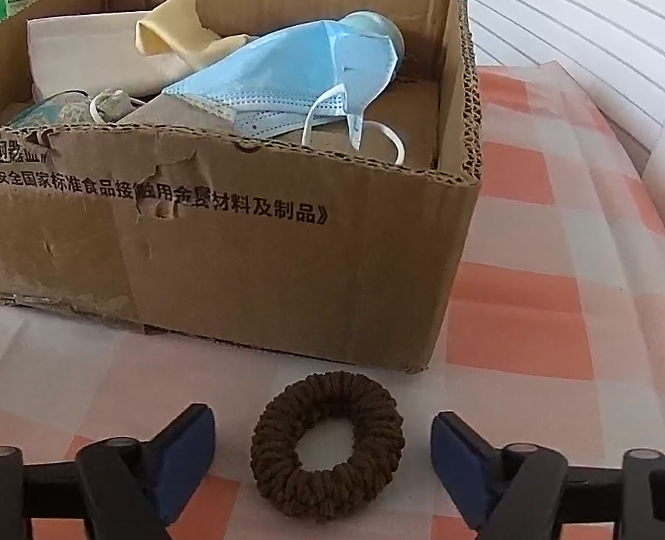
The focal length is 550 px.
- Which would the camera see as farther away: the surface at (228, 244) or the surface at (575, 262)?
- The surface at (575, 262).
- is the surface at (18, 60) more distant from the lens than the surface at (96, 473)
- Yep.
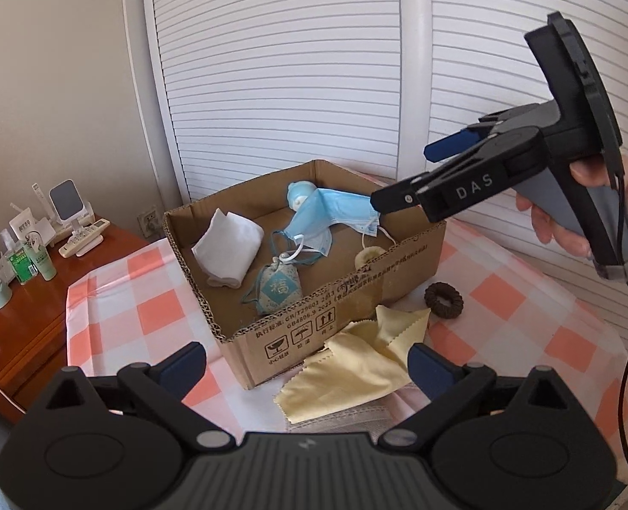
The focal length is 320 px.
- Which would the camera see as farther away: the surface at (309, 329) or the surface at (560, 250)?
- The surface at (560, 250).
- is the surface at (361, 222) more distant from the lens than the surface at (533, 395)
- Yep.
